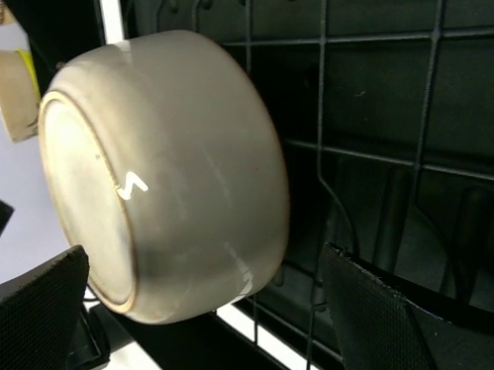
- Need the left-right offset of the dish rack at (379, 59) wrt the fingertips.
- With respect to the gripper tips, the lateral displacement of the dish rack at (379, 59) is 68 mm right.
